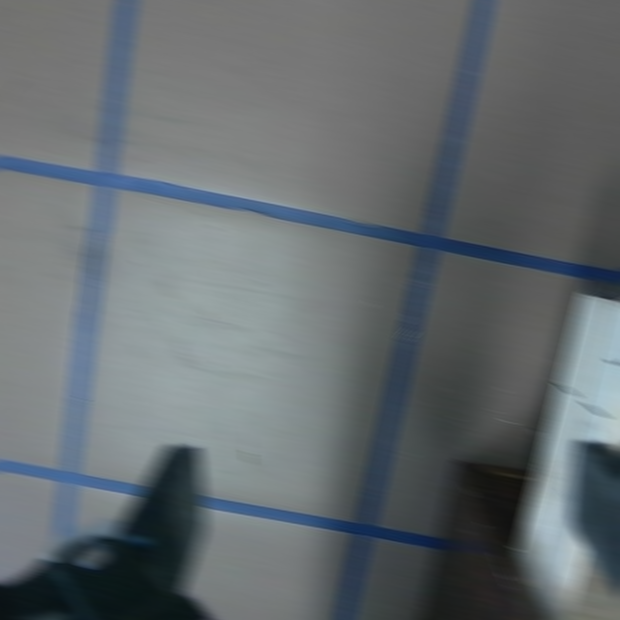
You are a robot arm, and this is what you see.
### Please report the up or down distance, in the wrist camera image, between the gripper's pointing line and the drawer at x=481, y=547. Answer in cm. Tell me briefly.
Target offset 16.4 cm down.

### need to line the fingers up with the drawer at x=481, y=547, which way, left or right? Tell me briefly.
Easy: right.

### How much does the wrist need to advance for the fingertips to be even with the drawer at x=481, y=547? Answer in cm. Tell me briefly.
Still 20.7 cm.

